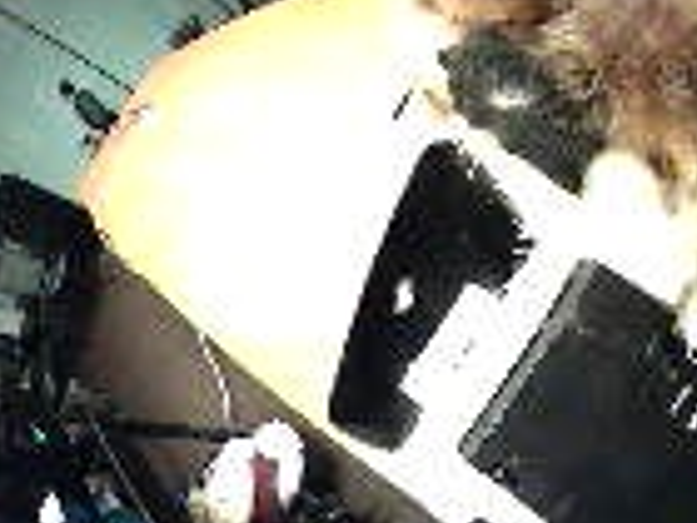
How far back from the lens is pixel (336, 102)? Round it.
98 centimetres
Quick one: depth of pixel (355, 266)? Round it.
70 centimetres
Find the depth of pixel (116, 291). Round it.
316 centimetres
does pixel (236, 166) sit further than 200 centimetres away from the lens
no
Next: pixel (92, 316) or pixel (216, 376), which is closer to the camera?
pixel (216, 376)
Find the depth of pixel (12, 316). Round it.
346 centimetres
Using depth, how far is pixel (236, 166) from pixel (116, 291)? Round it.
278 centimetres
